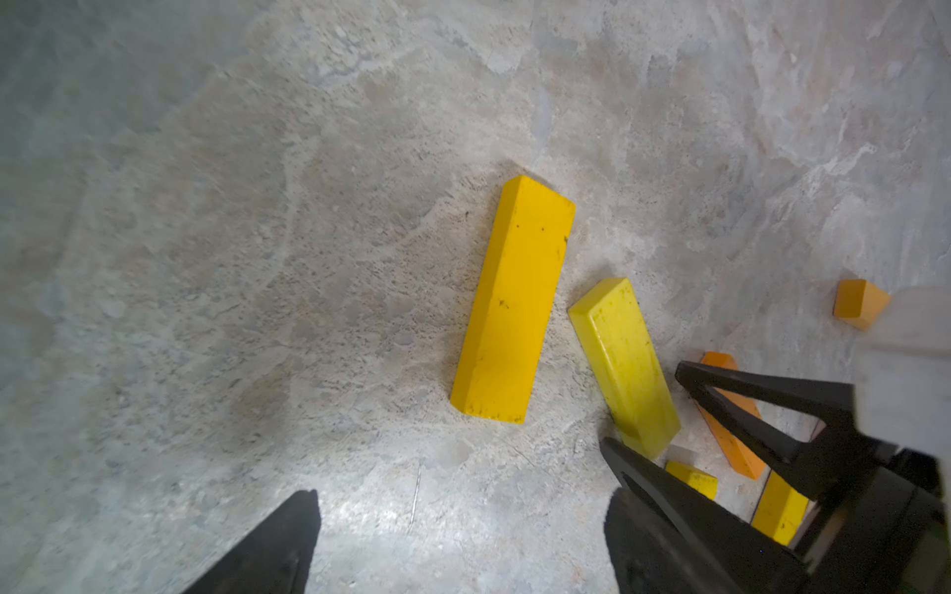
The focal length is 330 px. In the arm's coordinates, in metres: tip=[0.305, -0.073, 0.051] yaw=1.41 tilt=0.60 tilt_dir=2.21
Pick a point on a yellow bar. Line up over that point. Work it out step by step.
Yellow bar: at (708, 479)
Where the gripper would land: (419, 445)
Gap right in the picture ≈ 0.166 m
Gap up in the picture ≈ -0.045 m
Picture right, in the arm's axes = (cos(yaw), sin(yaw)) = (cos(1.41), sin(1.41)) = (0.160, 0.987)
Picture up, in the arm's axes = (-sin(yaw), cos(yaw)) = (-0.987, 0.160)
Move = gap right × picture right + gap up × picture up = 0.166 × (0.160, 0.987) + (-0.045) × (-0.987, 0.160) = (0.071, 0.157) m
Target = tip + move = (0.305, -0.073) + (0.071, 0.157) = (0.376, 0.084) m
Distance to move = √(0.071² + 0.157²) = 0.172 m
Lined up to begin with (within 0.02 m)? 0.172 ≥ 0.02, so no
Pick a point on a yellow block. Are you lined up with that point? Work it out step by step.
Yellow block: at (536, 215)
Where the gripper would land: (419, 445)
Gap right in the picture ≈ 0.043 m
Gap up in the picture ≈ 0.083 m
Picture right, in the arm's axes = (cos(yaw), sin(yaw)) = (cos(1.41), sin(1.41)) = (0.160, 0.987)
Picture up, in the arm's axes = (-sin(yaw), cos(yaw)) = (-0.987, 0.160)
Move = gap right × picture right + gap up × picture up = 0.043 × (0.160, 0.987) + 0.083 × (-0.987, 0.160) = (-0.075, 0.056) m
Target = tip + move = (0.305, -0.073) + (-0.075, 0.056) = (0.230, -0.017) m
Distance to move = √((-0.075)² + 0.056²) = 0.094 m
Lined up (within 0.02 m)? 0.094 ≥ 0.02, so no
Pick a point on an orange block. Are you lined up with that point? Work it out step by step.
Orange block: at (853, 306)
Where the gripper would land: (419, 445)
Gap right in the picture ≈ 0.346 m
Gap up in the picture ≈ 0.044 m
Picture right, in the arm's axes = (cos(yaw), sin(yaw)) = (cos(1.41), sin(1.41)) = (0.160, 0.987)
Picture up, in the arm's axes = (-sin(yaw), cos(yaw)) = (-0.987, 0.160)
Move = gap right × picture right + gap up × picture up = 0.346 × (0.160, 0.987) + 0.044 × (-0.987, 0.160) = (0.012, 0.349) m
Target = tip + move = (0.305, -0.073) + (0.012, 0.349) = (0.317, 0.276) m
Distance to move = √(0.012² + 0.349²) = 0.349 m
Lined up (within 0.02 m)? 0.349 ≥ 0.02, so no
